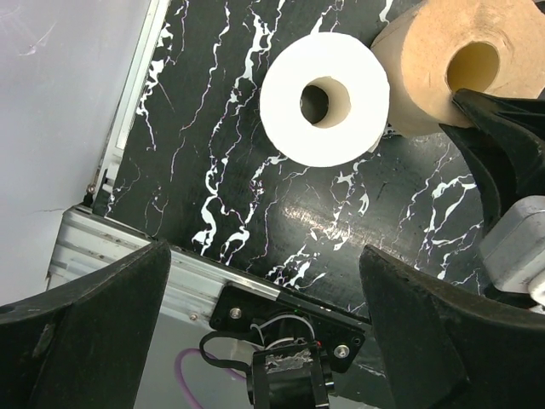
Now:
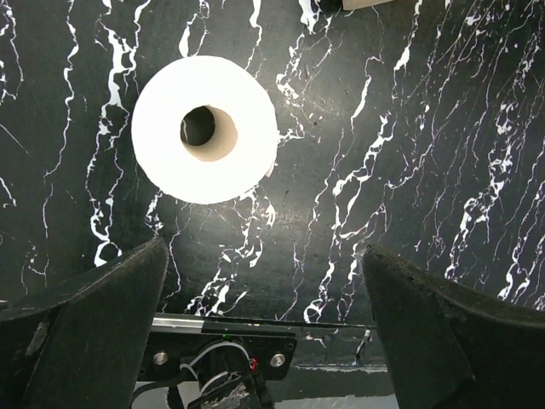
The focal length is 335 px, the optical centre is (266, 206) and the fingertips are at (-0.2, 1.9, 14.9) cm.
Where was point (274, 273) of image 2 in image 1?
[356, 263]
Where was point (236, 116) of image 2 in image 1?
[351, 89]
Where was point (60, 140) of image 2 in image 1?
[199, 102]
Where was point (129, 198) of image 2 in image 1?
[240, 161]
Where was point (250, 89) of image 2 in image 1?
[369, 66]
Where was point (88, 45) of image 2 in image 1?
[236, 26]
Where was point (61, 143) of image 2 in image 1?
[199, 105]
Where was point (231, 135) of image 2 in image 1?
[344, 108]
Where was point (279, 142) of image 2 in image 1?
[386, 134]
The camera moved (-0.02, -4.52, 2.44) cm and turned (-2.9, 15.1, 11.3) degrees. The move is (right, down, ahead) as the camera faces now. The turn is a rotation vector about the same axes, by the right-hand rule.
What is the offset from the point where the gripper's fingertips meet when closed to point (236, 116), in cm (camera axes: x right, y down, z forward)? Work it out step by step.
Match in image 1: (351, 89)
Lens distortion: small
Without the rotation = (351, 89) rotated by (2.9, -15.1, -11.3) degrees = (236, 67)
Shift in y = 67 − 116 = -49 px
Pixels from centre = 67 − 206 = -139 px
Depth = (focal length × move down − pixels from centre × move ahead) / shift = (335 × (-4.52) − (-139) × 2.44) / (-49) = (-1514.2 − (-339.16)) / (-49) = -1175.04 / (-49) = 24.0 cm
Right of the camera = (x − centre x) × depth / focal length = (236 − 266) × 24.0 / 335 = -2.1 cm
Down from the camera = (y − centre y) × depth / focal length = (116 − 206) × 24.0 / 335 = -6.4 cm
From the fingertips = (right, down, depth) − fingertips = (-2.1, -6.4, 24.0) − (-0.2, 1.9, 14.9) = (-1.9, -8.3, 9.1) cm
If I closed now, would that point be between the fingertips? no
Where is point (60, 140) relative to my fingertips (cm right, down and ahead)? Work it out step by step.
Match in image 1: (199, 102)
Lens distortion: small
Without the rotation = (199, 102) rotated by (2.9, -15.1, -11.3) degrees = (74, 98)
Shift in y = 98 − 140 = -42 px
Pixels from centre = 98 − 206 = -108 px
Depth = (focal length × move down − pixels from centre × move ahead) / shift = (335 × (-4.52) − (-108) × 2.44) / (-42) = (-1514.2 − (-263.52)) / (-42) = -1250.68 / (-42) = 29.8 cm
Right of the camera ≈ -18.5 cm
Down from the camera ≈ -6.0 cm
From the fingertips = (right, down, depth) − fingertips = (-18.5, -6.0, 29.8) − (-0.2, 1.9, 14.9) = (-18.3, -7.9, 14.9) cm
If I closed now, would that point be between the fingertips? no
